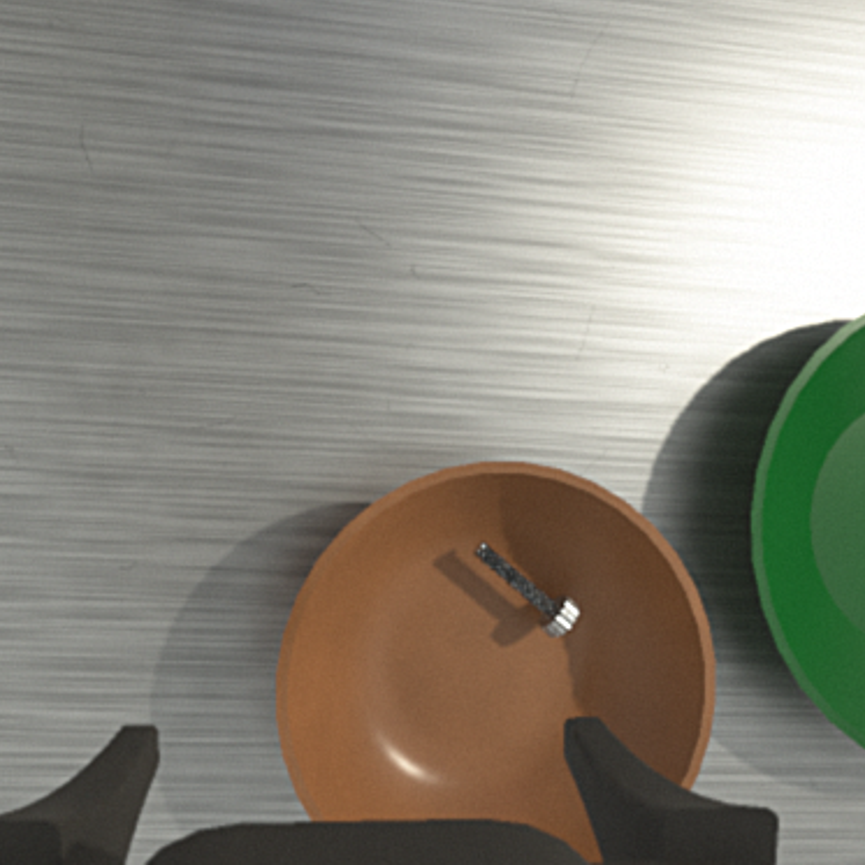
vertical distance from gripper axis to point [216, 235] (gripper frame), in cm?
Up by 10 centimetres.
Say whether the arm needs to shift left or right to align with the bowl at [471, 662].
Right.
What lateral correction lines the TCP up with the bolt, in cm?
Right by 5 centimetres.
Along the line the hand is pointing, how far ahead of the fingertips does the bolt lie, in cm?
8 centimetres.
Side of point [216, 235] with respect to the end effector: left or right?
Left.
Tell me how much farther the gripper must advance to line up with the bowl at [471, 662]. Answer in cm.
9 centimetres.
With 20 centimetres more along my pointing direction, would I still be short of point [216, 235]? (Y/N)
N.
